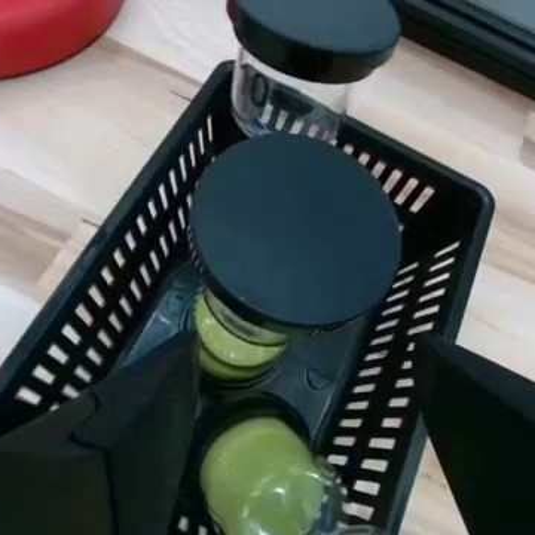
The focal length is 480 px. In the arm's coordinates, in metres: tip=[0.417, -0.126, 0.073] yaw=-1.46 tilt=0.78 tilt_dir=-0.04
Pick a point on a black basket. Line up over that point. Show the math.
Black basket: at (83, 321)
Going straight down, the gripper lands at: (308, 352)
Error right in the image ≈ -0.059 m
Error up in the image ≈ 0.018 m
Image right, in the arm's axes = (cos(yaw), sin(yaw)) = (cos(-1.46), sin(-1.46)) = (0.111, -0.994)
Image up, in the arm's axes = (-sin(yaw), cos(yaw)) = (0.994, 0.111)
Move = error right * image right + error up * image up = -0.059 * (0.111, -0.994) + 0.018 * (0.994, 0.111) = (0.011, 0.061) m
Target = tip + move = (0.417, -0.126) + (0.011, 0.061) = (0.428, -0.065) m
Distance to move = sqrt(0.011^2 + 0.061^2) = 0.062 m
Lined up to begin with (within 0.02 m)? 0.062 >= 0.02, so no
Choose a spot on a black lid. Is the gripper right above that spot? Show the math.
Black lid: at (293, 231)
Going straight down, the gripper lands at: (308, 352)
Error right in the image ≈ -0.007 m
Error up in the image ≈ 0.021 m
Image right, in the arm's axes = (cos(yaw), sin(yaw)) = (cos(-1.46), sin(-1.46)) = (0.111, -0.994)
Image up, in the arm's axes = (-sin(yaw), cos(yaw)) = (0.994, 0.111)
Move = error right * image right + error up * image up = -0.007 * (0.111, -0.994) + 0.021 * (0.994, 0.111) = (0.020, 0.009) m
Target = tip + move = (0.417, -0.126) + (0.020, 0.009) = (0.437, -0.117) m
Distance to move = sqrt(0.020^2 + 0.009^2) = 0.022 m
Lined up (within 0.02 m)? 0.022 >= 0.02, so no
